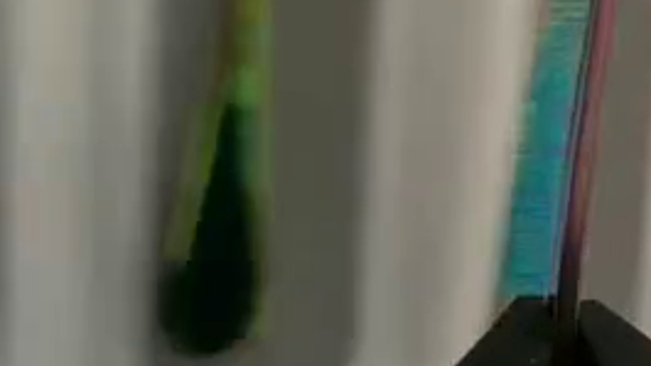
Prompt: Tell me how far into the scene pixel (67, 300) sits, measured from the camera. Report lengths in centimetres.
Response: Close to 12.8 centimetres.

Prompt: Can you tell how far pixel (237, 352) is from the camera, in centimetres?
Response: The depth is 13.6 centimetres.

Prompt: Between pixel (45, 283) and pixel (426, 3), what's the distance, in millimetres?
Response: Just about 76 millimetres.

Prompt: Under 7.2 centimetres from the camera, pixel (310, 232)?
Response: No

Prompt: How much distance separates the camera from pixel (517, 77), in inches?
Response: Somewhere near 5.6 inches.

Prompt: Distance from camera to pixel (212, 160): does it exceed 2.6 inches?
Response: Yes

